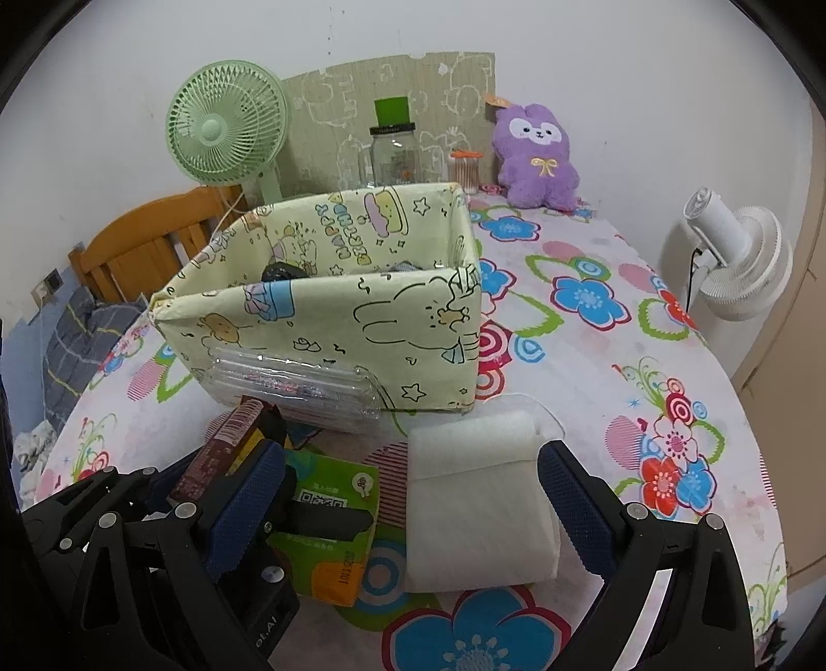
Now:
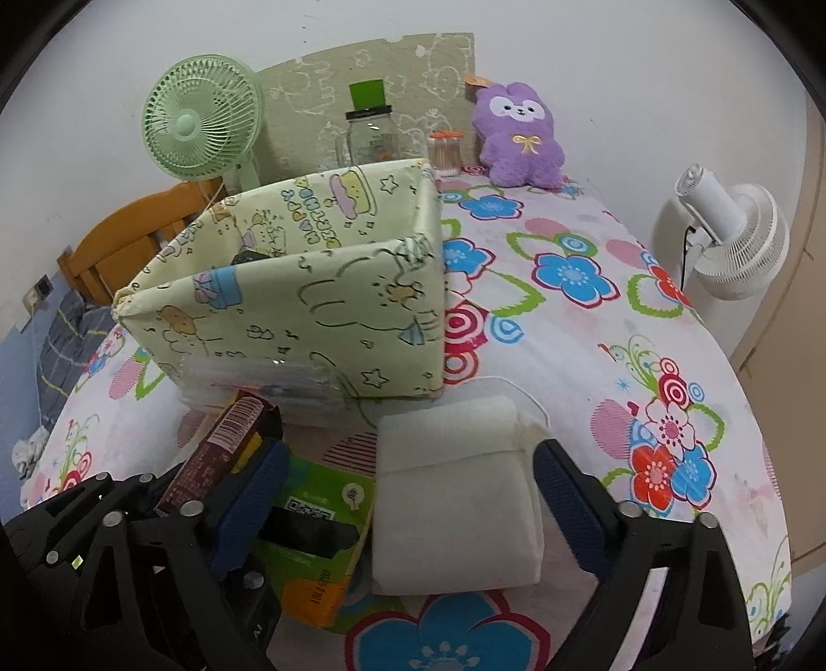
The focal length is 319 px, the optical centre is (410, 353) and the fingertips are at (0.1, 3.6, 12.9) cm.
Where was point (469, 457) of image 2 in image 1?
[493, 466]
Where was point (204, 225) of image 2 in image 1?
[236, 233]
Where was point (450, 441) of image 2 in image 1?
[477, 451]
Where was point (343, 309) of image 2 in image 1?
[394, 328]
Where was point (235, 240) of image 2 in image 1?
[265, 250]
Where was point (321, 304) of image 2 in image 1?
[374, 323]
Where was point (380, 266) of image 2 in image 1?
[435, 292]
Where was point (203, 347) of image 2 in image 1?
[243, 355]
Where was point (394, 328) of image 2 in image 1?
[439, 347]
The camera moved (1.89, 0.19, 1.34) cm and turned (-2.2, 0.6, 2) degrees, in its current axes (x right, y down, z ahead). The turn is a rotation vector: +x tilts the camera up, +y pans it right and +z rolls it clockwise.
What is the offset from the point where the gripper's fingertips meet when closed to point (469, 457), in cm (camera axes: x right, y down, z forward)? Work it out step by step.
Same point in image 1: (493, 466)
Lens distortion: too large to triangulate
Estimated depth ~ 13.0 cm
Right of the camera ~ 2.5 cm
Down from the camera ~ 4.4 cm
From the fingertips = (right, down, depth) - fingertips = (2.5, 4.4, 13.0) - (0.1, 3.6, 12.9) = (2.4, 0.8, 0.1) cm
Between the fingers? maybe
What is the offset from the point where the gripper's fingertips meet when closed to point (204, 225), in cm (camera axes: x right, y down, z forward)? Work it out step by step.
Same point in image 1: (236, 233)
Lens distortion: too large to triangulate
Estimated depth ~ 21.4 cm
Right of the camera ~ -17.7 cm
Down from the camera ~ -11.0 cm
From the fingertips = (right, down, depth) - fingertips = (-17.7, -11.0, 21.4) - (0.1, 3.6, 12.9) = (-17.8, -14.6, 8.5) cm
Between the fingers? no
